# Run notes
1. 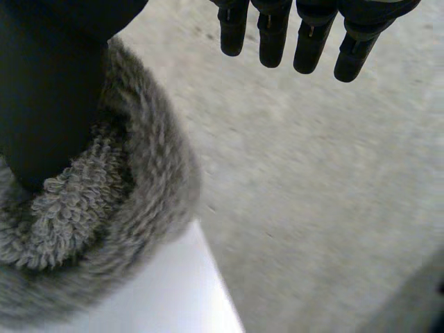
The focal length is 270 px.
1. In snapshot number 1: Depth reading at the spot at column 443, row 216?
Approx. 79.8cm.
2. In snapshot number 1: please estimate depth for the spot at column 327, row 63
Approx. 53.7cm.
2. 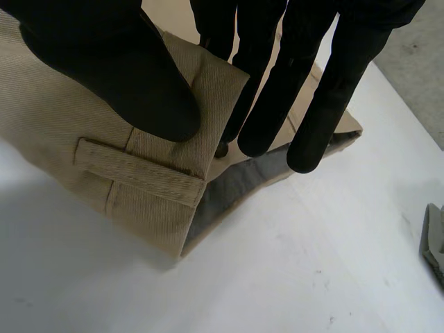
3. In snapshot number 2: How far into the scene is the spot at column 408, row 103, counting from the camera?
Approx. 61.9cm.
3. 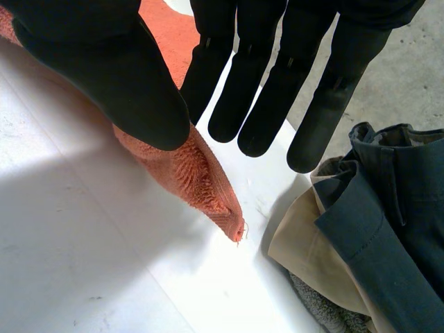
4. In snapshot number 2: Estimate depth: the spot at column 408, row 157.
Approx. 44.6cm.
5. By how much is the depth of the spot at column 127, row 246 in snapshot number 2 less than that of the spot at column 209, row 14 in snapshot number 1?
30.4cm.
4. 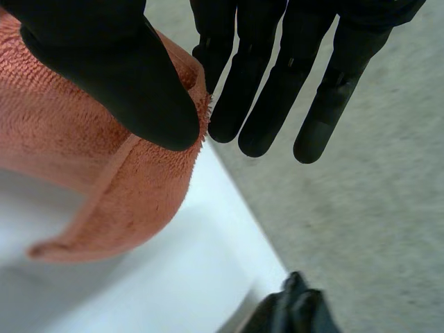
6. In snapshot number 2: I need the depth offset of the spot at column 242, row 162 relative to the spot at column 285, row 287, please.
Approx. 3.2cm.
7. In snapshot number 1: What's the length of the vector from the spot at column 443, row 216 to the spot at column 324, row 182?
Approx. 46.0cm.
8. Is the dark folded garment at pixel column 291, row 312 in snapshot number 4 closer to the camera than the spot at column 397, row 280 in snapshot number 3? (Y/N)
N.
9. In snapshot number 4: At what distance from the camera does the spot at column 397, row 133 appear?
Approx. 54.1cm.
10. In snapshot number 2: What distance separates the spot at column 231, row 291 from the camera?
Approx. 16.8cm.
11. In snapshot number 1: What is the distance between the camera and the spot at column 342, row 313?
Approx. 83.6cm.
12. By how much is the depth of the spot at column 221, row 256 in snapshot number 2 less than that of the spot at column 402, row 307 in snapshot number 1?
73.7cm.
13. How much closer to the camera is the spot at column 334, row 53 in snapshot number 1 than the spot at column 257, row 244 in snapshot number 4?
9.2cm.
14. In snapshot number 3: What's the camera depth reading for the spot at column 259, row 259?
Approx. 24.8cm.
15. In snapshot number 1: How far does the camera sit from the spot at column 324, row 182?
Approx. 63.6cm.
